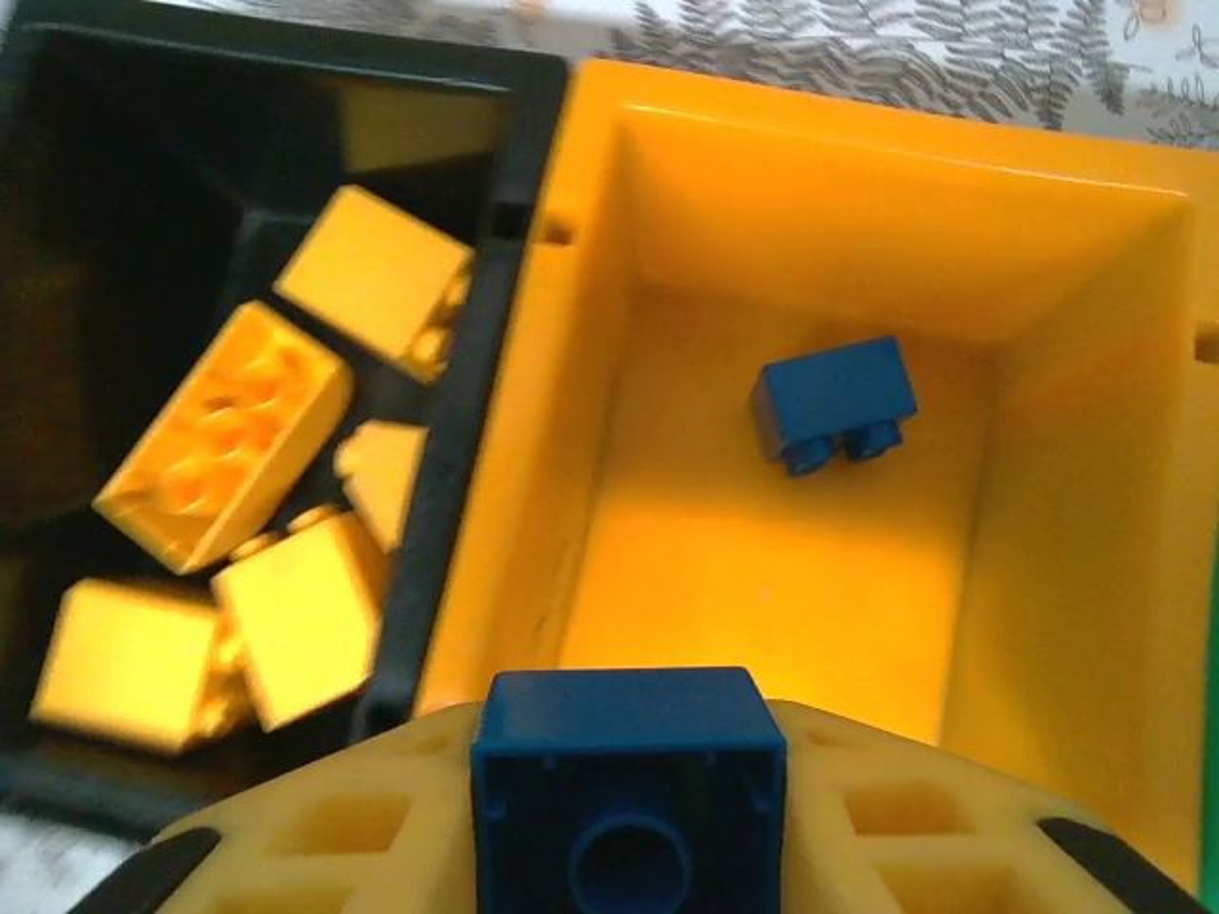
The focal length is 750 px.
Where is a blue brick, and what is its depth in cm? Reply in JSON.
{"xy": [629, 791], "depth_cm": 6.6}
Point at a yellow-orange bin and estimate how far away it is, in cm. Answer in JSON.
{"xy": [1067, 286], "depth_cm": 15.4}
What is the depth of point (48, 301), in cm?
16.3
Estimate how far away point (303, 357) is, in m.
0.19
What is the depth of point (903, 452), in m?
0.20
